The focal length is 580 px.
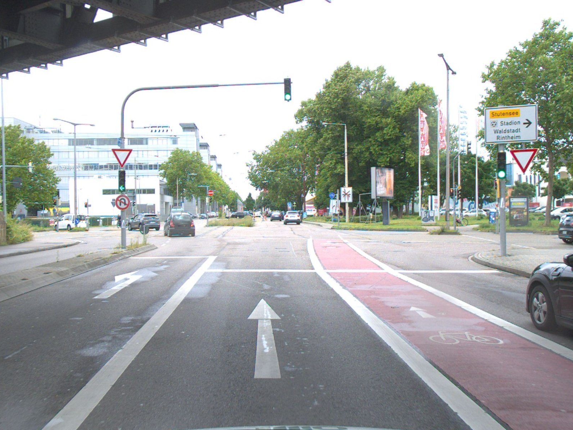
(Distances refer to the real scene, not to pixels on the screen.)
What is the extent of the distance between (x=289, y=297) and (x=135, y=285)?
160 inches

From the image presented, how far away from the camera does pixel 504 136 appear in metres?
18.5

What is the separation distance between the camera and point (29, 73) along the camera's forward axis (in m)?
14.9

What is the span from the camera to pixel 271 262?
18.1 meters

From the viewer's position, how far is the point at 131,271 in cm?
1575

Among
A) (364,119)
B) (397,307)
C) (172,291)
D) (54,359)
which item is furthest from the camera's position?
(364,119)

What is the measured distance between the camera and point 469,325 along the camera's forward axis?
326 inches

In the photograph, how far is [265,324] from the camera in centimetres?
817

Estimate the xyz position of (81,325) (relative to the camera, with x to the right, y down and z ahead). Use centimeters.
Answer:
(-292, 150, 818)

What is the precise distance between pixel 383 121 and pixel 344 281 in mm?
67536

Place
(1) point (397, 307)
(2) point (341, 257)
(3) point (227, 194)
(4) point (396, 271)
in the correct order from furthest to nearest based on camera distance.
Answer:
1. (3) point (227, 194)
2. (2) point (341, 257)
3. (4) point (396, 271)
4. (1) point (397, 307)

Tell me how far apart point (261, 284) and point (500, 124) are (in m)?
10.3

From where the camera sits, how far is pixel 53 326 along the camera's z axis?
806 centimetres

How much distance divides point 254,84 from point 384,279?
1151cm

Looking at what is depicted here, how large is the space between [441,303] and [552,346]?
3165 mm

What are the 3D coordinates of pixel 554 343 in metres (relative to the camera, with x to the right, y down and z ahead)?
(3.29, 1.51, 7.20)

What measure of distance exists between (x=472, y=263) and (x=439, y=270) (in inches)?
102

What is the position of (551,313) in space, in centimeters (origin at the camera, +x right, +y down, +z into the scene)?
(353, 125, 783)

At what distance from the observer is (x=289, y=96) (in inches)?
873

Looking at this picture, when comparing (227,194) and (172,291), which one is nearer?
(172,291)

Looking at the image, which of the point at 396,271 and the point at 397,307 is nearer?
the point at 397,307

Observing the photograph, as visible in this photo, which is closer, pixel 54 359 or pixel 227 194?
pixel 54 359

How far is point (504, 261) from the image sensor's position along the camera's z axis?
1685 centimetres
